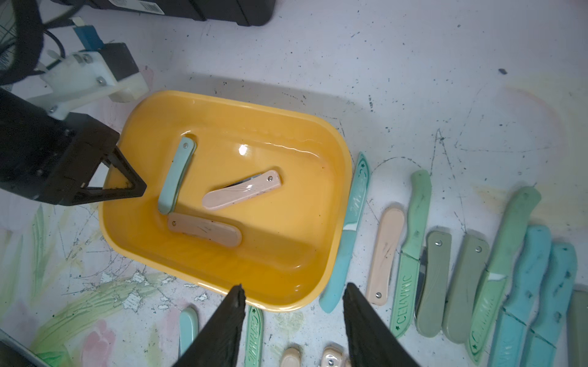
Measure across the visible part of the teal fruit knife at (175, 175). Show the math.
True span ≈ 9.9 cm
Edge pixels: (162, 214), (189, 138)
Span in pixels = √((189 - 162)² + (214 - 138)²) = 81 px
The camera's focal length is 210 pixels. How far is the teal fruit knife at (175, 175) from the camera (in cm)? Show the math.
Depth = focal length · true span / span in pixels = 210 · 9.9 / 81 = 25.7 cm
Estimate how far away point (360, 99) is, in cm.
24.8
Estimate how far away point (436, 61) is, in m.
0.237
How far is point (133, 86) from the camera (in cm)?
20.8
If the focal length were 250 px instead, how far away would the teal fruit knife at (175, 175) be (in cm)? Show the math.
Depth = focal length · true span / span in pixels = 250 · 9.9 / 81 = 30.6 cm
